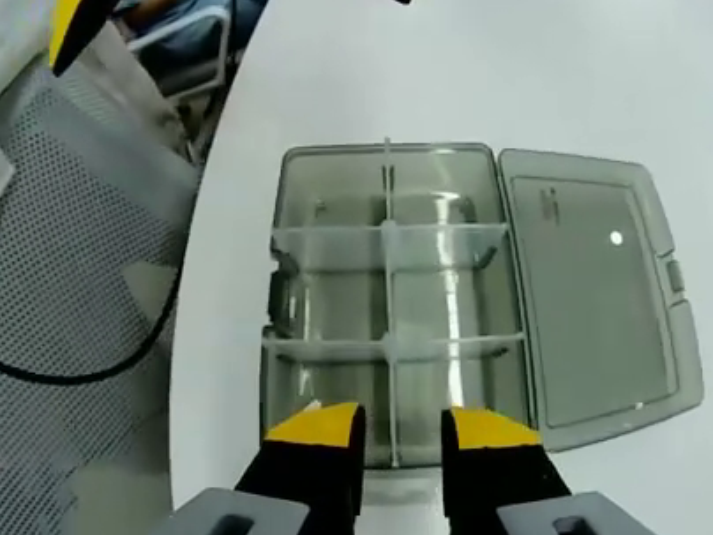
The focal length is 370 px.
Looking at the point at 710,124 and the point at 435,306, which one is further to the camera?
the point at 710,124

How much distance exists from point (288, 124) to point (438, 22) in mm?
190

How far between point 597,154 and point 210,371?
0.308m

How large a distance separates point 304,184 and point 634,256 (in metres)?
0.203

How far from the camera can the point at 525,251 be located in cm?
18.3

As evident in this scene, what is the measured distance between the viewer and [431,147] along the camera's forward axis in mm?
191

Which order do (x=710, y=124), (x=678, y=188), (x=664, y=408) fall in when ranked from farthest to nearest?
(x=710, y=124) > (x=678, y=188) > (x=664, y=408)

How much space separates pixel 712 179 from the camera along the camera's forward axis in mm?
213

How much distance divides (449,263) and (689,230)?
201mm

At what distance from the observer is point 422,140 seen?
24.9 centimetres

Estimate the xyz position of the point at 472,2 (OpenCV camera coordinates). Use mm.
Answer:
(118, -288, 318)

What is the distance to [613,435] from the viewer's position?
13.7 centimetres

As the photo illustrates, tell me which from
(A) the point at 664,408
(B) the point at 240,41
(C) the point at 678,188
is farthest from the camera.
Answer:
(B) the point at 240,41

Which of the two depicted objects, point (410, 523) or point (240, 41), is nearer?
point (410, 523)

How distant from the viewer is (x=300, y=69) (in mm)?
292

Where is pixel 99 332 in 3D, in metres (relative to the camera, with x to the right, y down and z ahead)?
(-0.154, 0.041, 0.183)

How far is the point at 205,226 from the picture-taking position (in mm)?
241

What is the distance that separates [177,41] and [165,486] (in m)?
0.957

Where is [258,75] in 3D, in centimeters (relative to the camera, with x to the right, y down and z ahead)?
(-9.2, -16.9, 29.5)

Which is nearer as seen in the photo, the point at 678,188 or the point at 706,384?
the point at 706,384

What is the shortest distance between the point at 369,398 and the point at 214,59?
953 mm

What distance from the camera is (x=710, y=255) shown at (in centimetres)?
19.1

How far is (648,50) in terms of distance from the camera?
280 mm
